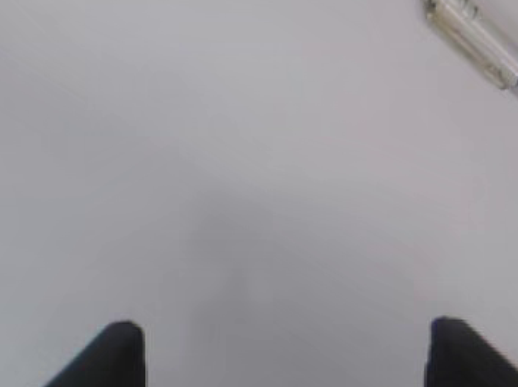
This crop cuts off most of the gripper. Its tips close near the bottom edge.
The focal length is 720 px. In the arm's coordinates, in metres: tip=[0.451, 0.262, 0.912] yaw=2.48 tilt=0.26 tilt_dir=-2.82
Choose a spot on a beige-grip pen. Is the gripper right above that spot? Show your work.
Beige-grip pen: pixel (451, 9)
Spot straight below the gripper: (222, 203)
Error right in the picture ≈ 0.081 m
Error up in the picture ≈ 0.072 m
Picture right, in the arm's axes = (cos(yaw), sin(yaw)) = (cos(2.48), sin(2.48)) = (-0.789, 0.614)
Picture up, in the arm's axes = (-sin(yaw), cos(yaw)) = (-0.614, -0.789)
Move = error right × picture right + error up × picture up = 0.081 × (-0.789, 0.614) + 0.072 × (-0.614, -0.789) = (-0.108, -0.007) m
Goal = tip + move = (0.451, 0.262) + (-0.108, -0.007) = (0.343, 0.255) m
Distance to move = √((-0.108)² + (-0.007)²) = 0.108 m
Lined up (within 0.02 m)? 0.108 ≥ 0.02, so no
